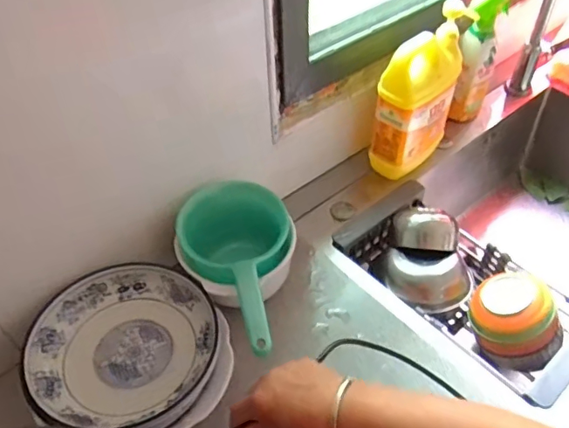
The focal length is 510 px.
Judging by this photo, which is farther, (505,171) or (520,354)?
(505,171)

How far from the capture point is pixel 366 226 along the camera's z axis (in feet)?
2.525

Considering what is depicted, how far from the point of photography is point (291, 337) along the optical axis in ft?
2.122

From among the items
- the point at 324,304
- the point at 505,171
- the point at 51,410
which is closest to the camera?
the point at 51,410

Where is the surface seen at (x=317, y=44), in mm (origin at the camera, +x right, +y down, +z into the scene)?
(46, -228, 716)

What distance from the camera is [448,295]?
72.3cm

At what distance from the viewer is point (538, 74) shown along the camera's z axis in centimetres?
104.3

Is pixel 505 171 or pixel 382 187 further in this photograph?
pixel 505 171

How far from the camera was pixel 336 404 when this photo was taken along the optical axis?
0.407m

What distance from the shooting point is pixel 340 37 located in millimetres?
734

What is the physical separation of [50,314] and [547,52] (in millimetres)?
949

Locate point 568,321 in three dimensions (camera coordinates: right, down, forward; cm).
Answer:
(40.8, 15.3, 69.1)

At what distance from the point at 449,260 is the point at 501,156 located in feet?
1.299

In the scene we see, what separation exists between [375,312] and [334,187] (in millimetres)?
243

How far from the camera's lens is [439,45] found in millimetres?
732

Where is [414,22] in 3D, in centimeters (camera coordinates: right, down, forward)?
(20.9, -30.4, 82.8)

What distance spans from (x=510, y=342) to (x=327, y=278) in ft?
0.866

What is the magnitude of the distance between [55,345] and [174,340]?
128mm

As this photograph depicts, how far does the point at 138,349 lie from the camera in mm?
598

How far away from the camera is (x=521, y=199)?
109.3cm

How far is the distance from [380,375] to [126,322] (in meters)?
0.312

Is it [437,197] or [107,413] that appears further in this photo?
[437,197]

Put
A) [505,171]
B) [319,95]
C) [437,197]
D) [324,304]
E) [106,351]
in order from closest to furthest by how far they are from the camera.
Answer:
[106,351]
[324,304]
[319,95]
[437,197]
[505,171]
